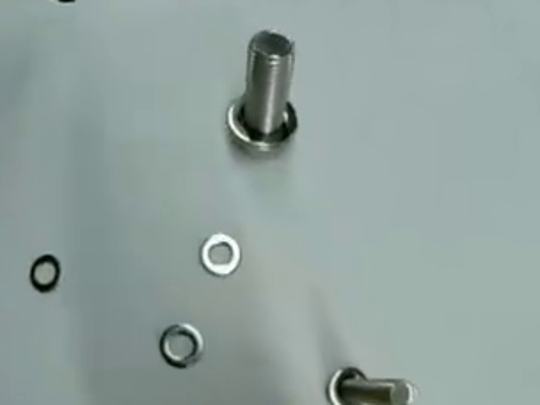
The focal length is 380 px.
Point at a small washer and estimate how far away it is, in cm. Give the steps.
Location: (221, 269)
Endpoints: (206, 270), (236, 239)
Size in pixels = √((236 − 206)² + (270 − 239)²) = 43 px
Real size ≈ 2.0 cm
Distance from the camera = focal length × real size ÷ size in pixels = 380 × 2.0 ÷ 43 = 17.7 cm
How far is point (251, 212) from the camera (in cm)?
18.0
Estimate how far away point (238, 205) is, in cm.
18.1
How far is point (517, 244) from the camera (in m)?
0.18
